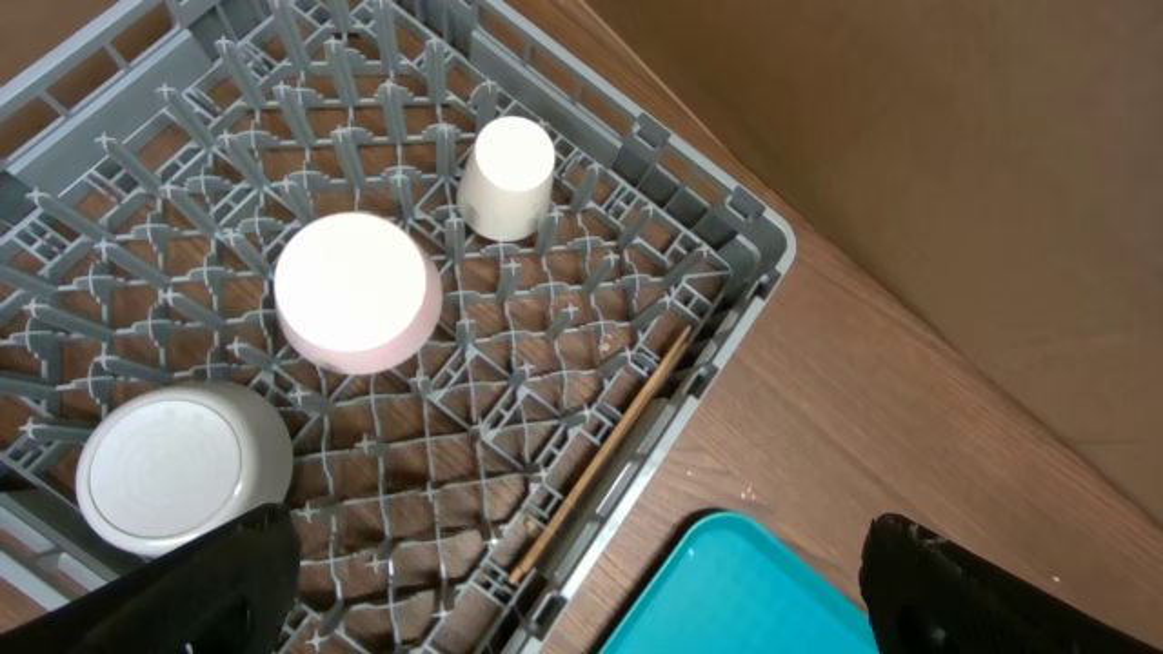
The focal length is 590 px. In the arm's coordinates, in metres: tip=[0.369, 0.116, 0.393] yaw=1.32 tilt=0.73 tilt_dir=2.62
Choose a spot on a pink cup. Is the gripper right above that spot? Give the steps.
Pink cup: at (357, 275)
Going straight down, the gripper lands at: (464, 484)
Offset right in the picture: about -0.083 m
Offset up in the picture: about 0.139 m
Picture right, in the arm's axes = (cos(yaw), sin(yaw)) = (cos(1.32), sin(1.32)) = (0.248, 0.969)
Picture up, in the arm's axes = (-sin(yaw), cos(yaw)) = (-0.969, 0.248)
Move = offset right * picture right + offset up * picture up = -0.083 * (0.248, 0.969) + 0.139 * (-0.969, 0.248) = (-0.155, -0.046) m
Target = tip + move = (0.369, 0.116) + (-0.155, -0.046) = (0.214, 0.070) m
Distance to move = sqrt((-0.155)^2 + (-0.046)^2) = 0.162 m
Lined up (within 0.02 m)? 0.162 >= 0.02, so no
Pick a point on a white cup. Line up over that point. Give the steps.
White cup: at (184, 464)
Going straight down, the gripper lands at: (464, 484)
Offset right in the picture: about -0.170 m
Offset up in the picture: about 0.012 m
Picture right, in the arm's axes = (cos(yaw), sin(yaw)) = (cos(1.32), sin(1.32)) = (0.248, 0.969)
Picture up, in the arm's axes = (-sin(yaw), cos(yaw)) = (-0.969, 0.248)
Move = offset right * picture right + offset up * picture up = -0.170 * (0.248, 0.969) + 0.012 * (-0.969, 0.248) = (-0.054, -0.162) m
Target = tip + move = (0.369, 0.116) + (-0.054, -0.162) = (0.315, -0.046) m
Distance to move = sqrt((-0.054)^2 + (-0.162)^2) = 0.171 m
Lined up before the move (within 0.02 m)? 0.171 >= 0.02, so no
